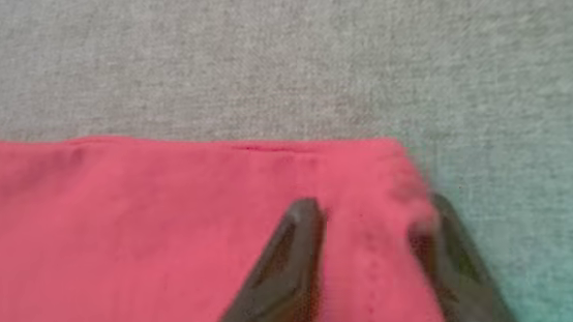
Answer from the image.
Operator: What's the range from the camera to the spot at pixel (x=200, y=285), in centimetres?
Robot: Looks like 11.7 cm.
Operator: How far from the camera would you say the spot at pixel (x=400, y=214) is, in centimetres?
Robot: 9.2 cm.
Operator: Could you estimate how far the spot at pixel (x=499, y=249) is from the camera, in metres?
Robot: Maybe 0.085 m.
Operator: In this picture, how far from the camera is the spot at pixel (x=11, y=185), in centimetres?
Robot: It's 15.8 cm away.
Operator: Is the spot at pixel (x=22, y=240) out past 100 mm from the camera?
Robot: yes
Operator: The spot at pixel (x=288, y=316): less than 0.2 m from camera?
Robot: yes
